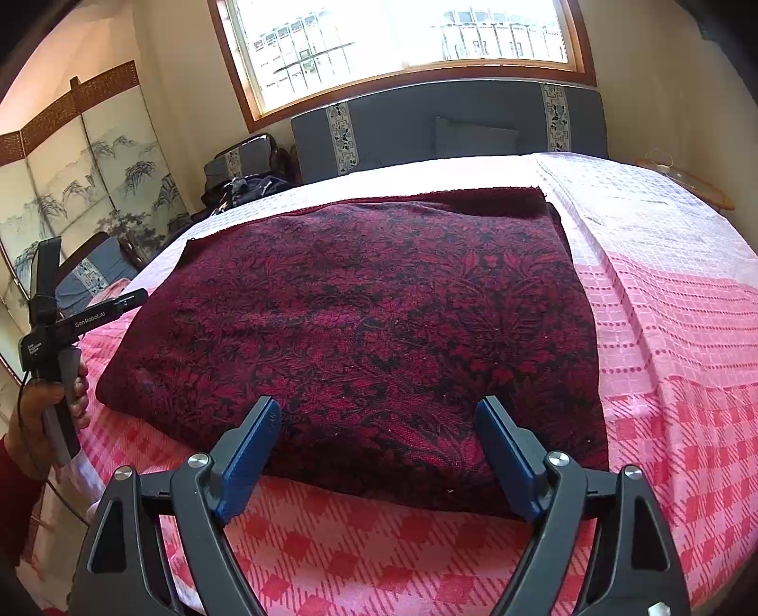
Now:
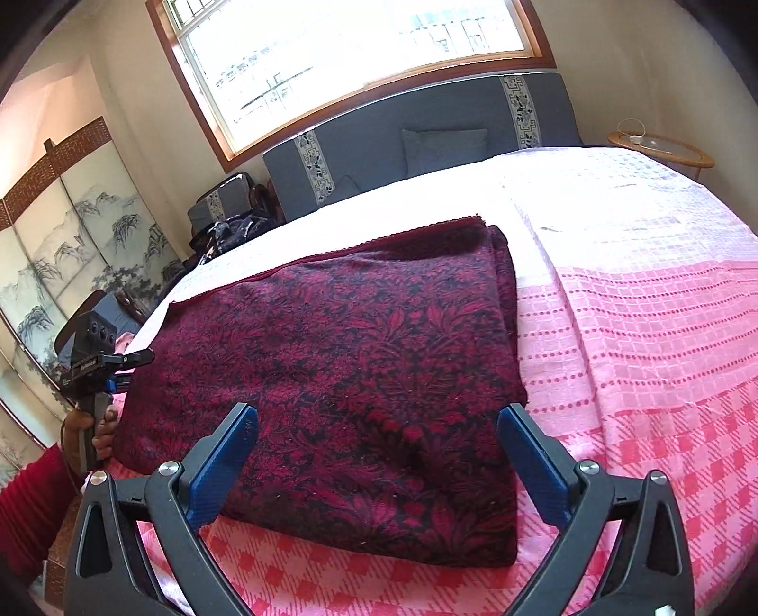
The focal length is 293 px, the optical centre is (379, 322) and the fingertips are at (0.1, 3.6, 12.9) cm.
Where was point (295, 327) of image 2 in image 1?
[351, 255]
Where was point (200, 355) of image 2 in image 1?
[224, 281]
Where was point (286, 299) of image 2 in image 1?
[339, 229]
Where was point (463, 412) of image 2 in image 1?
[552, 351]
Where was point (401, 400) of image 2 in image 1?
[488, 338]
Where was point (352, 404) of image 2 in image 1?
[432, 335]
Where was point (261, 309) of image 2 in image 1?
[305, 238]
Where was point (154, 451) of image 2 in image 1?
[151, 384]
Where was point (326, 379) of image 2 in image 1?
[396, 305]
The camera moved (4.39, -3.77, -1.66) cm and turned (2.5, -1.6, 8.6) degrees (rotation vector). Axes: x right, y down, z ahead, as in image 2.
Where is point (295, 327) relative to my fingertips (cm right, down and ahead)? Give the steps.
Match in image 1: (351, 255)
Lens distortion: small
With the camera's turn undone = (351, 255) rotated by (-2.5, 1.6, -8.6) degrees = (351, 273)
Disparity in x = 351 - 295 = 56 px
Pixels from centre = 351 - 379 = -28 px
Depth = (focal length · move right - pixels from centre · move ahead) / disparity = (293 · 4.39 - (-28) · (-1.66)) / 56 = (1286.27 - 46.48) / 56 = 1239.79 / 56 = 22.1 cm
Right of the camera ≈ -6.5 cm
Down from the camera ≈ 0.4 cm
From the fingertips = (right, down, depth) - fingertips = (-6.5, 0.4, 22.1) - (0.1, 3.6, 12.9) = (-6.6, -3.2, 9.2) cm
Between the fingers? no
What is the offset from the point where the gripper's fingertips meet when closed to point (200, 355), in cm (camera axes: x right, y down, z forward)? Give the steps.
Match in image 1: (224, 281)
Lens distortion: too large to triangulate
Depth ≈ 24.3 cm
Right of the camera ≈ -17.2 cm
Down from the camera ≈ 3.2 cm
From the fingertips = (right, down, depth) - fingertips = (-17.2, 3.2, 24.3) - (0.1, 3.6, 12.9) = (-17.3, -0.4, 11.4) cm
Between the fingers? no
